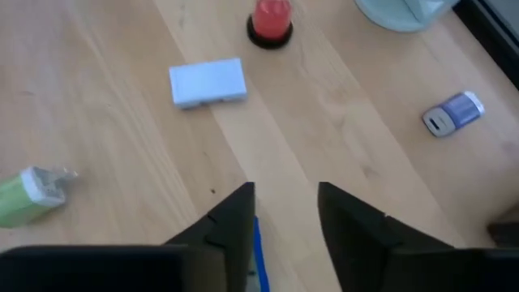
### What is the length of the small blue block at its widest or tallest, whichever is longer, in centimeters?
6.1 centimetres

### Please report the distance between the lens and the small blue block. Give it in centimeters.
22.6 centimetres

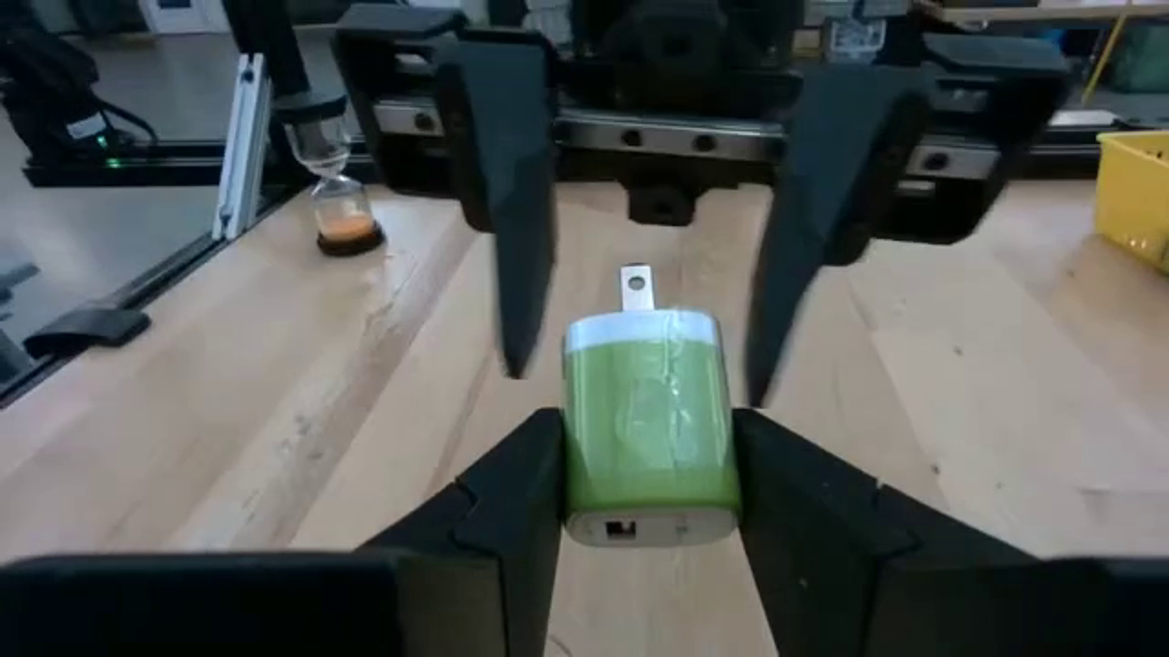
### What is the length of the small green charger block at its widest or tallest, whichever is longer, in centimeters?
4.0 centimetres

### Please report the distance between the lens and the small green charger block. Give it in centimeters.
9.6 centimetres

